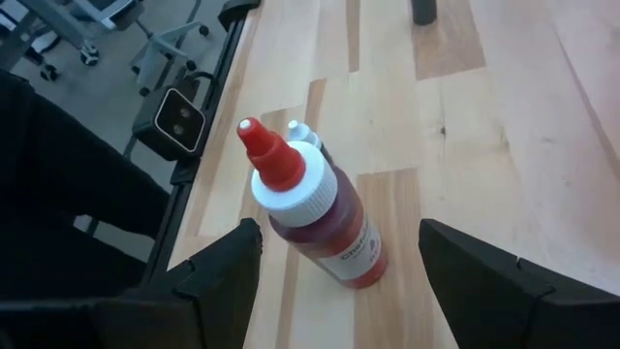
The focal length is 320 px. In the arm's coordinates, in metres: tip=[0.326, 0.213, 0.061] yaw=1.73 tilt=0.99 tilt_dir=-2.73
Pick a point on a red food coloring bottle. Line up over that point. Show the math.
Red food coloring bottle: pixel (320, 218)
Spot straight below the gripper: (349, 242)
Gap right in the picture ~ -0.007 m
Gap up in the picture ~ 0.003 m
Picture right, in the arm's axes = (cos(yaw), sin(yaw)) = (cos(1.73), sin(1.73)) = (-0.159, 0.987)
Picture up, in the arm's axes = (-sin(yaw), cos(yaw)) = (-0.987, -0.159)
Move = gap right * picture right + gap up * picture up = -0.007 * (-0.159, 0.987) + 0.003 * (-0.987, -0.159) = (-0.002, -0.007) m
Target = tip + move = (0.326, 0.213) + (-0.002, -0.007) = (0.324, 0.206) m
Distance to move = sqrt((-0.002)**2 + (-0.007)**2) = 0.007 m
Already lined up (within 0.02 m)? 0.007 < 0.02, so yes
